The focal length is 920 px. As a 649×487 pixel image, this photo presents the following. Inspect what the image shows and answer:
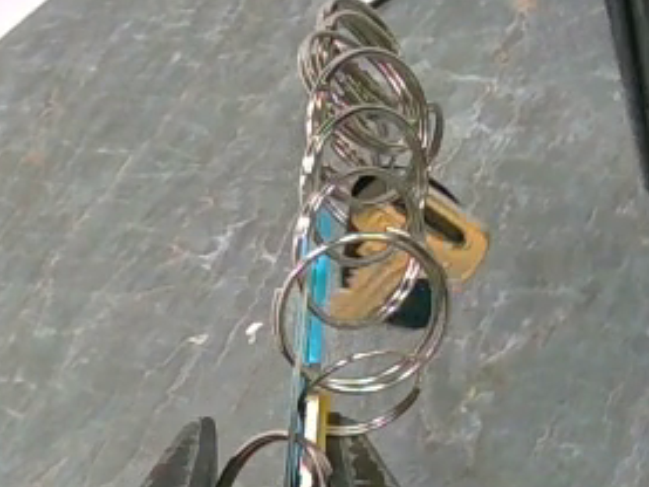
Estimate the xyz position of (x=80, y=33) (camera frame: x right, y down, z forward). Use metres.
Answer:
(-0.160, -0.136, 0.608)

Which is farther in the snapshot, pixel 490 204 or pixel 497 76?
pixel 497 76

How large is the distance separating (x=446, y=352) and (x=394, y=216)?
0.695 feet

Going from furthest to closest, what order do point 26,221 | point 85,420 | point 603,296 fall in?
point 26,221 > point 85,420 > point 603,296

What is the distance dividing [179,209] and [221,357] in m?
0.102

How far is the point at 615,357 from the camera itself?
0.332 meters

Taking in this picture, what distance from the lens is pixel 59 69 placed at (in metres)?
0.585

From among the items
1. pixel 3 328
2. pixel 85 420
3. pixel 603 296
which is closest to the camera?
pixel 603 296

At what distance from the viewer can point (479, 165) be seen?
419mm

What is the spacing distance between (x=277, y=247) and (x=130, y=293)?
74 mm

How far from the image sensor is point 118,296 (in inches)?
16.92

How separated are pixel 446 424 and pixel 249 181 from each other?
177 millimetres

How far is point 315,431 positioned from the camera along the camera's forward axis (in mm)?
139

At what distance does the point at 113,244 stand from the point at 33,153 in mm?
111

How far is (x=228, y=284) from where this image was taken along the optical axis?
1.356ft

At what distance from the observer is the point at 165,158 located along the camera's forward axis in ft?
1.608

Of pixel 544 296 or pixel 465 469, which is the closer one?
pixel 465 469

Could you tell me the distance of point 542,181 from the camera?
1.315 ft

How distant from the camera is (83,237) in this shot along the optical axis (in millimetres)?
466

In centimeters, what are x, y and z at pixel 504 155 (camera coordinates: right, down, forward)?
(8.0, -3.8, 41.8)

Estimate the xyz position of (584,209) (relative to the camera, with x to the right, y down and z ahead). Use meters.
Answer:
(0.106, -0.013, 0.384)

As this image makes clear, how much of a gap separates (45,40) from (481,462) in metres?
0.436

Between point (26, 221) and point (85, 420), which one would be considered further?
point (26, 221)
